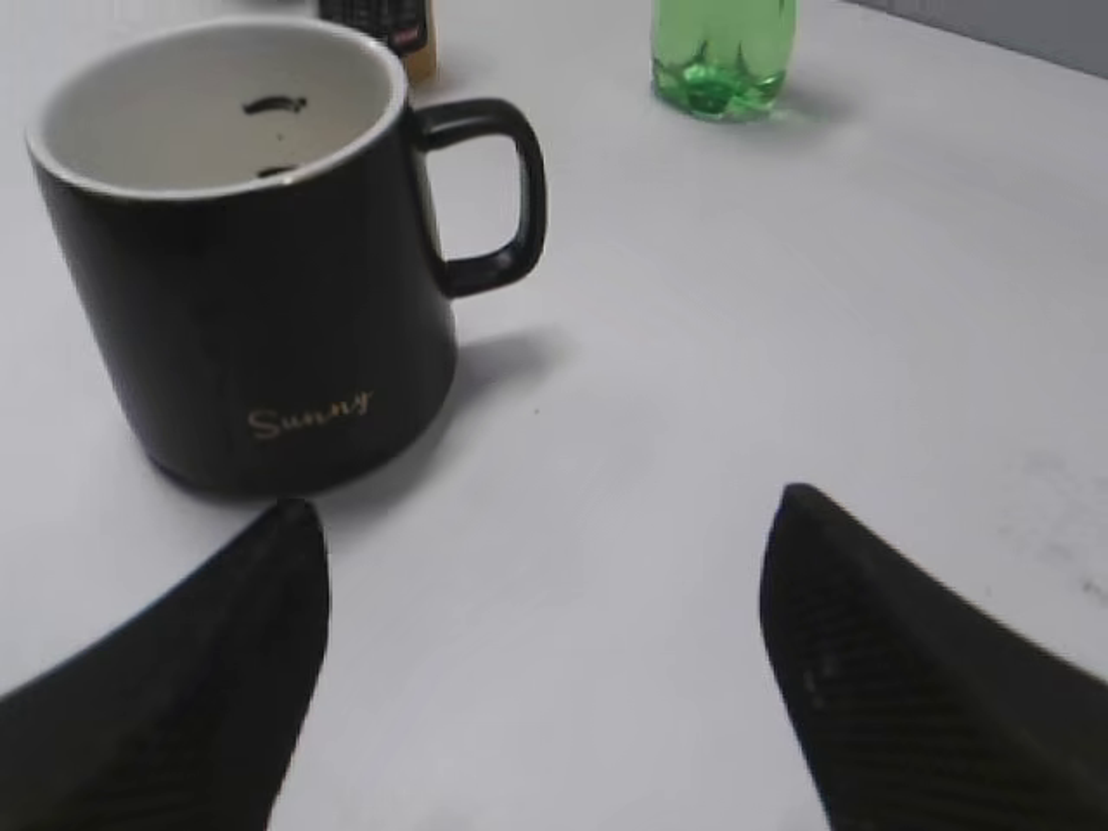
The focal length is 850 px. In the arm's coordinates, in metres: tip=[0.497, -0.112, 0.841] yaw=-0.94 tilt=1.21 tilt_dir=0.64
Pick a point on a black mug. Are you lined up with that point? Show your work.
Black mug: pixel (329, 303)
Where the gripper would land if lowered vertically: (552, 763)
Error right in the image ≈ -0.049 m
Error up in the image ≈ 0.085 m
Image right, in the arm's axes = (cos(yaw), sin(yaw)) = (cos(-0.94), sin(-0.94)) = (0.590, -0.808)
Image up, in the arm's axes = (-sin(yaw), cos(yaw)) = (0.808, 0.590)
Move = error right × image right + error up × image up = -0.049 × (0.590, -0.808) + 0.085 × (0.808, 0.590) = (0.040, 0.090) m
Target = tip + move = (0.497, -0.112) + (0.040, 0.090) = (0.537, -0.022) m
Length of the move = √(0.040² + 0.090²) = 0.098 m
Lined up (within 0.02 m)? 0.098 ≥ 0.02, so no
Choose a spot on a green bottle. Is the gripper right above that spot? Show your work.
Green bottle: pixel (721, 51)
Where the gripper would land if lowered vertically: (552, 763)
Error right in the image ≈ 0.074 m
Error up in the image ≈ 0.276 m
Image right, in the arm's axes = (cos(yaw), sin(yaw)) = (cos(-0.94), sin(-0.94)) = (0.590, -0.808)
Image up, in the arm's axes = (-sin(yaw), cos(yaw)) = (0.808, 0.590)
Move = error right × image right + error up × image up = 0.074 × (0.590, -0.808) + 0.276 × (0.808, 0.590) = (0.267, 0.103) m
Target = tip + move = (0.497, -0.112) + (0.267, 0.103) = (0.764, -0.009) m
Length of the move = √(0.267² + 0.103²) = 0.286 m
Lined up (within 0.02 m)? 0.286 ≥ 0.02, so no
